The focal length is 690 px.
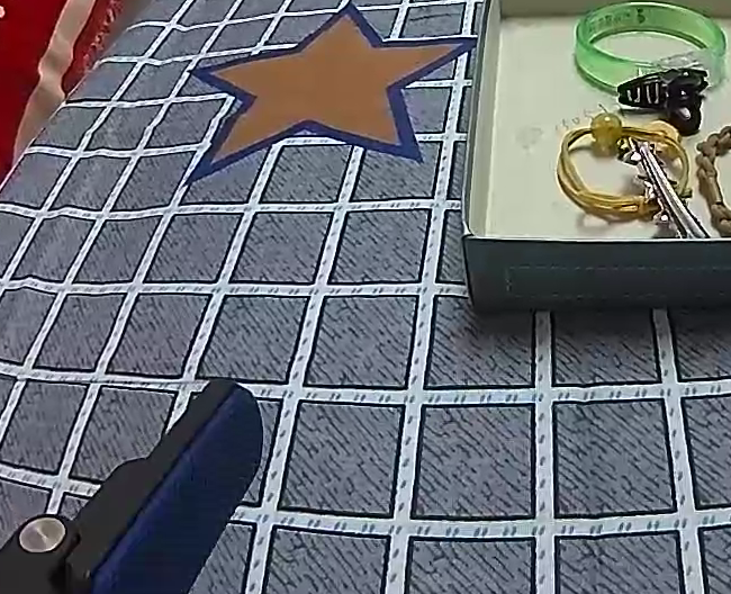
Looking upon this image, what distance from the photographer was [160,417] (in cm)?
22.9

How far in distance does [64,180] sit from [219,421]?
281 mm

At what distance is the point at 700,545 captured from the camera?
16.4 centimetres

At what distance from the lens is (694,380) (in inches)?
7.75

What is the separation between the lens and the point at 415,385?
0.218 meters

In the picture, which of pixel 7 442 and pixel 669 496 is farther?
pixel 7 442

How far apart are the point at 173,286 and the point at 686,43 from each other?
272 mm

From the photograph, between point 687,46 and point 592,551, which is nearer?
point 592,551

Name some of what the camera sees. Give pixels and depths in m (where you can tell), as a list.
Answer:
- orange star (334, 95): 0.332 m
- silver clip (667, 189): 0.230 m
- green bangle (651, 41)

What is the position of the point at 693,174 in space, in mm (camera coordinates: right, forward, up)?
(128, 248, 47)

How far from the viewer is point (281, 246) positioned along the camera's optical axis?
270 millimetres

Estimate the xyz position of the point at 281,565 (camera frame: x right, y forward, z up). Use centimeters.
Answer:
(-2.7, 18.8, -7.6)

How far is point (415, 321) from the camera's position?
23.5cm

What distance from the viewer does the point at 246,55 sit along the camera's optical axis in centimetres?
37.5

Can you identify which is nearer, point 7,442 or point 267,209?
point 7,442

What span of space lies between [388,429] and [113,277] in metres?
0.138

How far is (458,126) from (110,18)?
37.60 inches

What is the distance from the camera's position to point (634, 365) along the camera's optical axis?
20.5 centimetres
